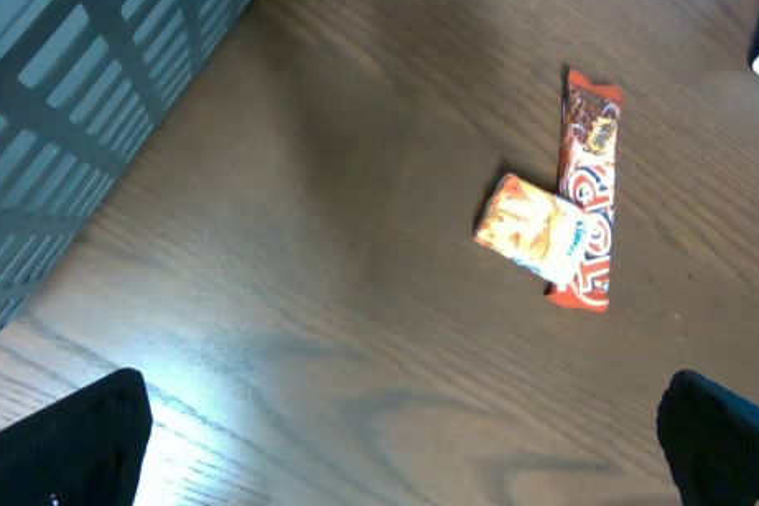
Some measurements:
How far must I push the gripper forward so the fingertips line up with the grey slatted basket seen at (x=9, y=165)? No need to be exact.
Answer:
94 millimetres.
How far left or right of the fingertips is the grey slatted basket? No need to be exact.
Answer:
130 millimetres left.
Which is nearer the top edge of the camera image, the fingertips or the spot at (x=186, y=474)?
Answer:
The fingertips.
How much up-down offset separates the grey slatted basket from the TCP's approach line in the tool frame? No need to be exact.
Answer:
8 millimetres up.
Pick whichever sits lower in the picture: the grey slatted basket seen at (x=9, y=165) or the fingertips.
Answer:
The fingertips.
